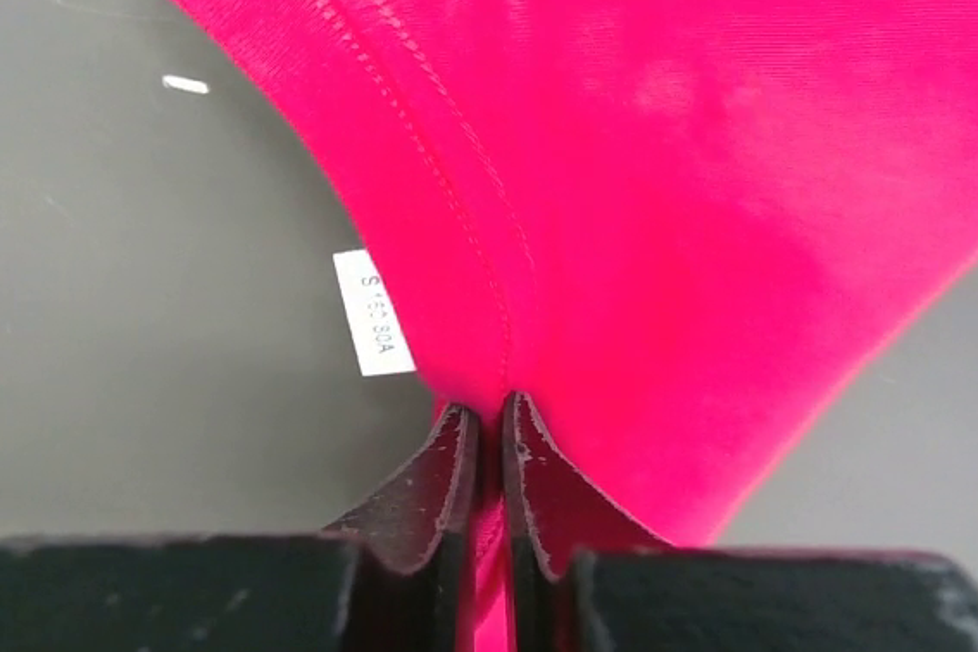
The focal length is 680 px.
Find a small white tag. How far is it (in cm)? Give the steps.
Pixel: (382, 349)
Opposite edges: (349, 253), (389, 372)
Apparent span = sqrt((389 - 349)^2 + (372 - 253)^2) = 126 px
Real span: about 3.2 cm
Distance from the camera = focal length * real span / apparent span = 680 * 3.2 / 126 = 17.3 cm
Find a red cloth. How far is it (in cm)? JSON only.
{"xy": [658, 156], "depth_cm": 16.4}
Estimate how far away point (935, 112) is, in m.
0.18
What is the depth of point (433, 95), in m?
0.14
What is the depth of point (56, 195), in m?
0.14
